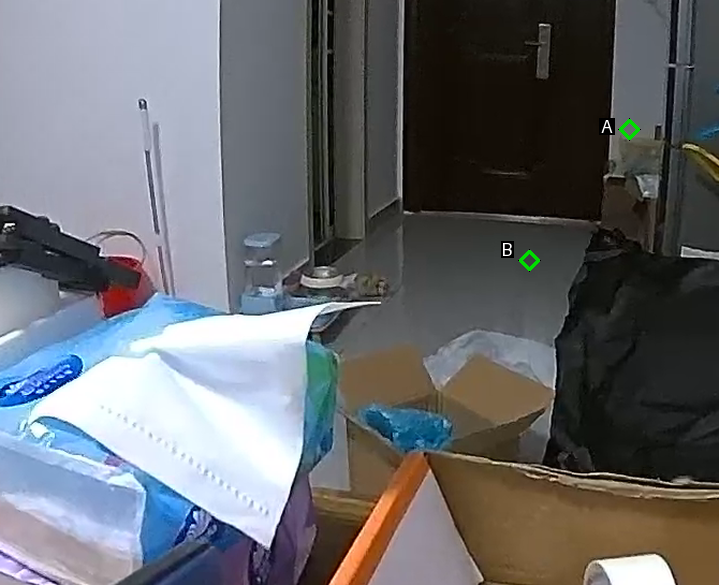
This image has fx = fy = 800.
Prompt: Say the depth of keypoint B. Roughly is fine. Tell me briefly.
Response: 3.7m or so.

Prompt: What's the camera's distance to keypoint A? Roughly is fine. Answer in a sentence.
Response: That's 4.3m.

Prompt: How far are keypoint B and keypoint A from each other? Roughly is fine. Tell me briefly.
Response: Somewhere around 1.2m.

